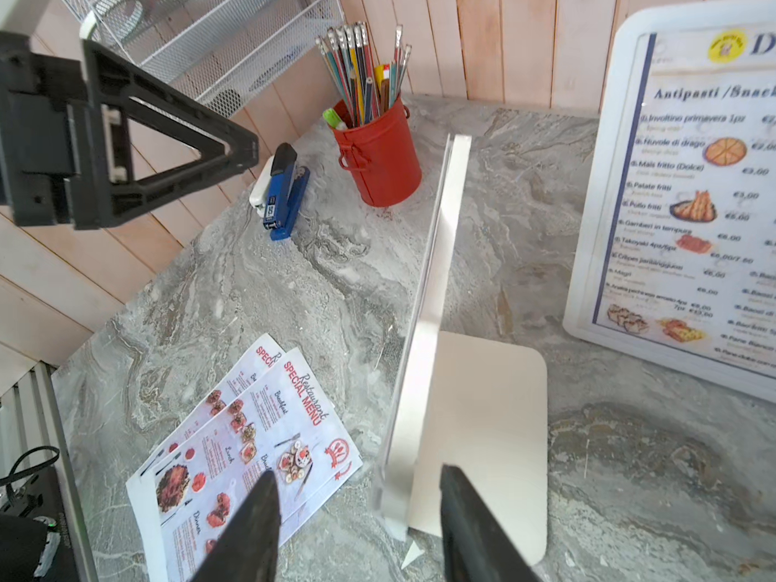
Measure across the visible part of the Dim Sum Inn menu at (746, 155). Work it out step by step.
Physical span ≈ 20.0 cm
Edges: (746, 25), (746, 372)
Apparent span = 372 - 25 = 347 px
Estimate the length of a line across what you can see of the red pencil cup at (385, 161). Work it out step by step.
Physical span ≈ 11.0 cm
Edges: (367, 124), (403, 199)
Apparent span = √((403 - 367)² + (199 - 124)²) = 83 px
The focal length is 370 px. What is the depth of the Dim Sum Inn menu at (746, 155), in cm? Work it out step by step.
Depth = focal length × physical span / apparent span = 370 × 20.0 / 347 = 21.3 cm
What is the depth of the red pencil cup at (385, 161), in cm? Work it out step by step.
Depth = focal length × physical span / apparent span = 370 × 11.0 / 83 = 49.0 cm
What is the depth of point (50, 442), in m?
0.488
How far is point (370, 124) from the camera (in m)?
0.429
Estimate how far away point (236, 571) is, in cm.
6.4
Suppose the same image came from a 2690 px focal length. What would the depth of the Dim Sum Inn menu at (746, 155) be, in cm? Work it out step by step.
Depth = focal length × physical span / apparent span = 2690 × 20.0 / 347 = 155.0 cm
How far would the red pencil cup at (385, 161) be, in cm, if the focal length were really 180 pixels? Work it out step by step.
Depth = focal length × physical span / apparent span = 180 × 11.0 / 83 = 23.9 cm
